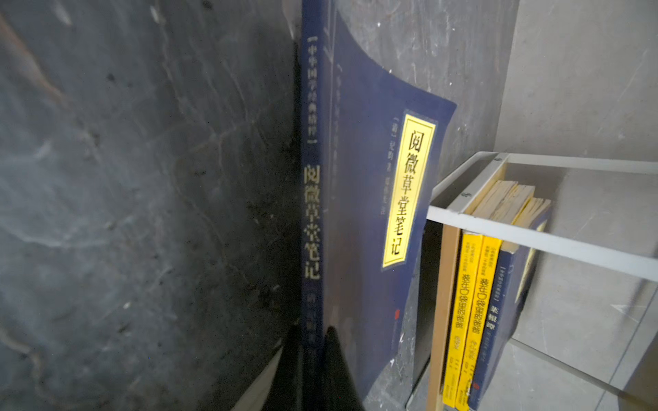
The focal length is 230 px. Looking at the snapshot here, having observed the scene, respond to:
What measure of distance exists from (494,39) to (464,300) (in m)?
0.30

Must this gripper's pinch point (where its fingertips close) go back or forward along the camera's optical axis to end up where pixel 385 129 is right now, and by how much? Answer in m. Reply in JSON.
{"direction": "forward", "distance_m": 0.032}

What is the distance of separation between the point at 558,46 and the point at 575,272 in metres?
0.34

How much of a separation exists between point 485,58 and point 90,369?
395mm

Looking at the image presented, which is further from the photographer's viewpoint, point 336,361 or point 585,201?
point 585,201

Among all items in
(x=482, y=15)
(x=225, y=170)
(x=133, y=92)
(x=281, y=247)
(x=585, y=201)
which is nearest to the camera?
(x=133, y=92)

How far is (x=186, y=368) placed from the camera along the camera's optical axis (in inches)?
3.39

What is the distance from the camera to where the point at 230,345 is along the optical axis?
9.8 centimetres

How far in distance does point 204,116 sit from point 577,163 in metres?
0.39

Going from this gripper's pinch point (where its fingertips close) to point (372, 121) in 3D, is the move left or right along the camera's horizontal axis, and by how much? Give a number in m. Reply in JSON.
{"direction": "right", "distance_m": 0.031}

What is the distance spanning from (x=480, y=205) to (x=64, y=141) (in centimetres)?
27.7

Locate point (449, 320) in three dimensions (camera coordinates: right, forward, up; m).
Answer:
(0.135, 0.229, -0.107)

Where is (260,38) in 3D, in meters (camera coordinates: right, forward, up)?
(-0.019, 0.082, 0.056)

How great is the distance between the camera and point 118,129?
2.39 inches

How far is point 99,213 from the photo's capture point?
0.201ft

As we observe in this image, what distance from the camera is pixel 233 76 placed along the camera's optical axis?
0.08m

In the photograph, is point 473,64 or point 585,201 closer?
point 473,64

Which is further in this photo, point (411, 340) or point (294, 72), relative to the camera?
point (411, 340)

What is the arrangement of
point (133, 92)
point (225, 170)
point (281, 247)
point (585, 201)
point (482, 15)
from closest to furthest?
point (133, 92) < point (225, 170) < point (281, 247) < point (482, 15) < point (585, 201)

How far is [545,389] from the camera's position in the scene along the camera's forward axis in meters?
0.49

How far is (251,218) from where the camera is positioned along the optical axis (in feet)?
0.30

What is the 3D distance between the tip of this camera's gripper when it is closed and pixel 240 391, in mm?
45

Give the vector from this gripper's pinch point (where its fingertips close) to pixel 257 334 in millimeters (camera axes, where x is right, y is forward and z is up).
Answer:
(-25, 12, -5)

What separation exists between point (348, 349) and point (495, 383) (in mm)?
678

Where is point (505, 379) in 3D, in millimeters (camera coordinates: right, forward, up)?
(451, 540, -380)

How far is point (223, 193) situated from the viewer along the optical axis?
83 mm

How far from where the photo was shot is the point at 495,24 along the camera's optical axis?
275mm
